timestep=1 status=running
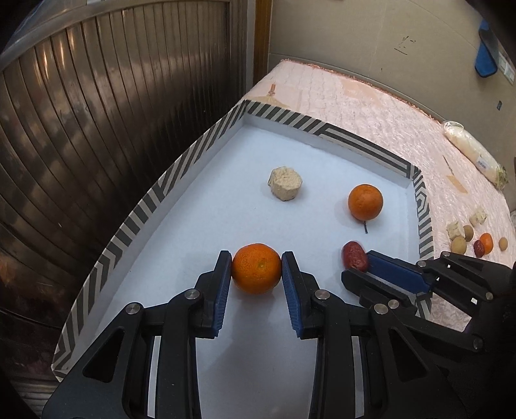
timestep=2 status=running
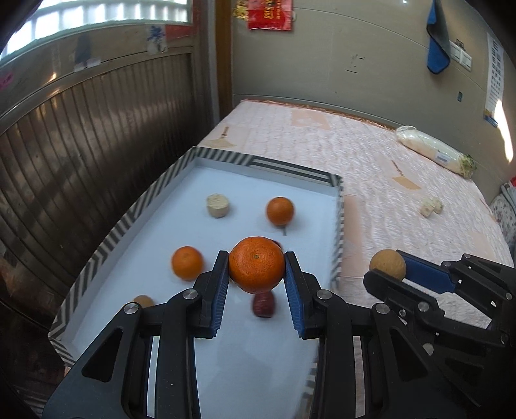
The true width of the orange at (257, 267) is 3cm.
